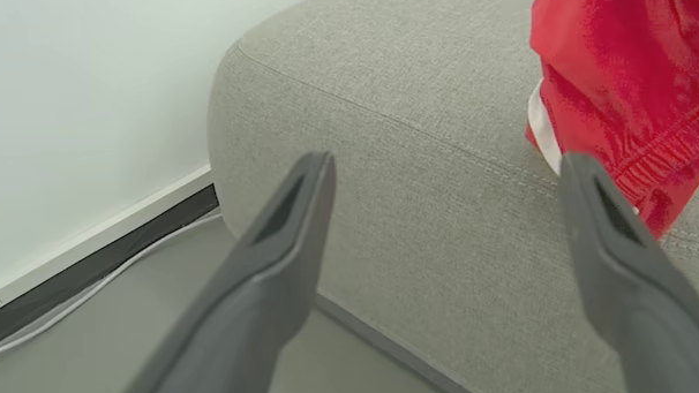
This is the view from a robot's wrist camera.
the spot at <170, 190> camera range:
720 millimetres
the spot at <99, 334> camera range:
629 millimetres
the spot at <553, 293> camera range:
344 millimetres
the spot at <340, 347> camera range:
610 millimetres
the spot at <641, 77> camera range:
207 millimetres
the spot at <406, 367> camera range:
588 millimetres
